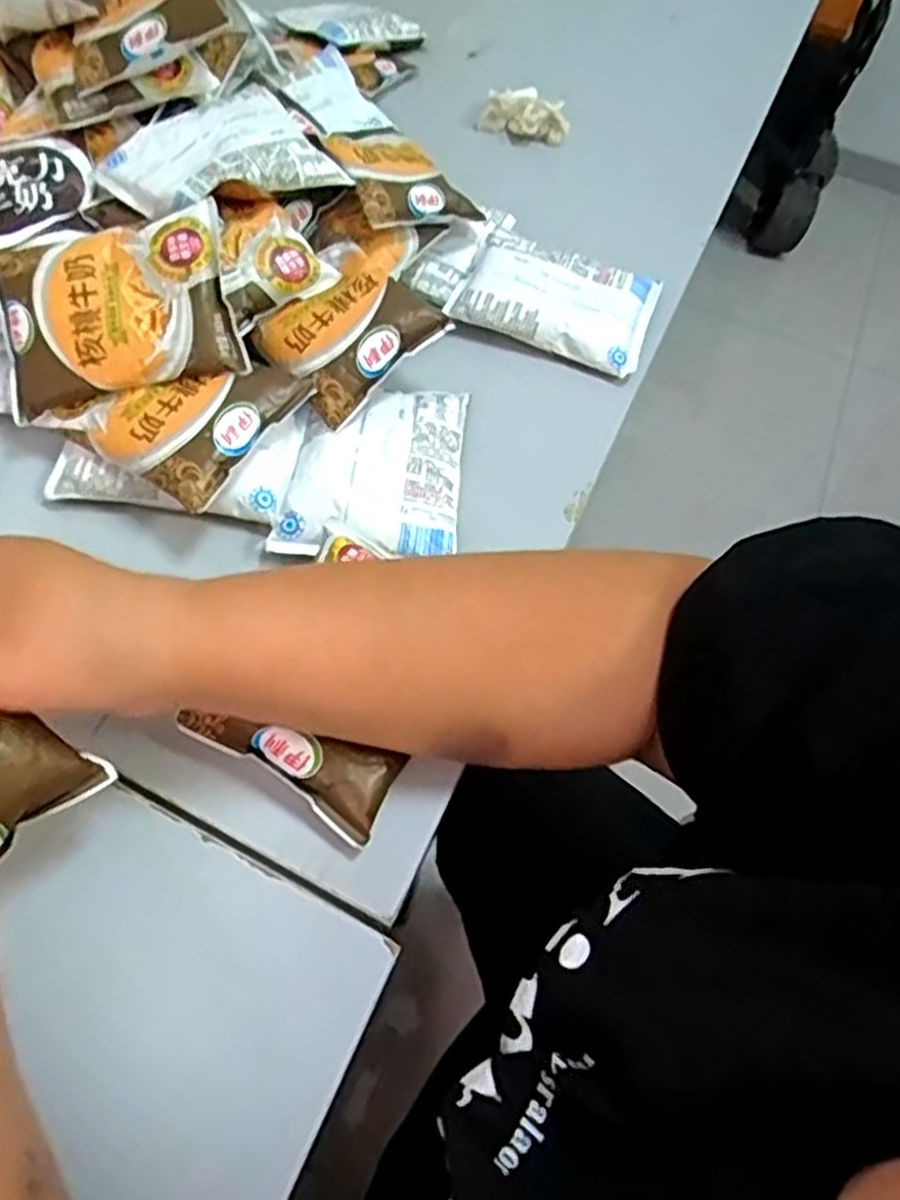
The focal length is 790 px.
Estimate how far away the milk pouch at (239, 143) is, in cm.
47.6
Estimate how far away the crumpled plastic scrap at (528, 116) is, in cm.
67.1
